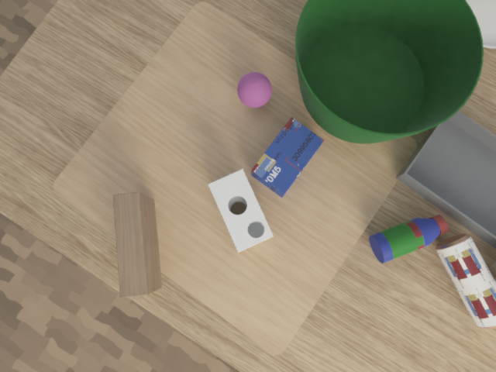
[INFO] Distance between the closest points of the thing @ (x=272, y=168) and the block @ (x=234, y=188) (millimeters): 13
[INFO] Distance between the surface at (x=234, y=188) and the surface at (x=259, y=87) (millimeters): 167
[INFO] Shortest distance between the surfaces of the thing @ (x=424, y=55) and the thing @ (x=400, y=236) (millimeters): 127
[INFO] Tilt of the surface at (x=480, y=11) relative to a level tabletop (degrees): 0
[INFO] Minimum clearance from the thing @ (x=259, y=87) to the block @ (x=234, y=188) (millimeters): 113
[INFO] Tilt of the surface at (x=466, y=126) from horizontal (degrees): 88
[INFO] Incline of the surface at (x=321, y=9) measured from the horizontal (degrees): 80
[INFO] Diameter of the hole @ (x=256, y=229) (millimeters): 25
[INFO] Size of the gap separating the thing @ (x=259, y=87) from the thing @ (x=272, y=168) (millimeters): 49
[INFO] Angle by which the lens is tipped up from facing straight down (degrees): 9
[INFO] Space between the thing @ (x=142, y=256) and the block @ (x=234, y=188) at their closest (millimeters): 96
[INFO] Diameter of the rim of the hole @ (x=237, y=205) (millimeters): 28
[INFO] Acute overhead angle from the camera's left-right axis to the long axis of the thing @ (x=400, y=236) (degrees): 21
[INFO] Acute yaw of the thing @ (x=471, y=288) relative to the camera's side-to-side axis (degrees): 65
